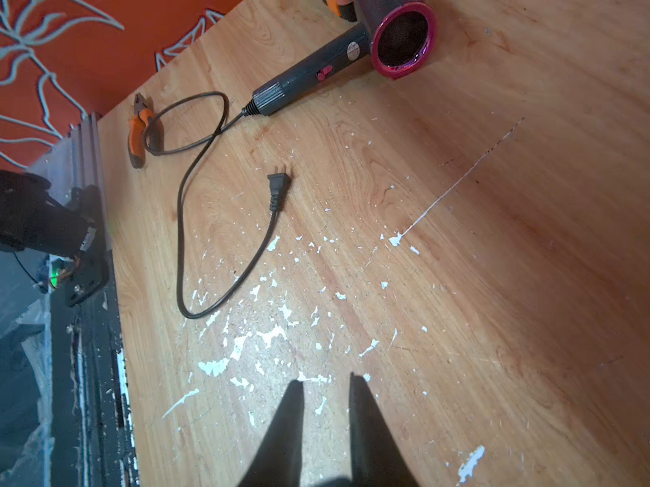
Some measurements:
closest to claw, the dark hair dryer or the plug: plug
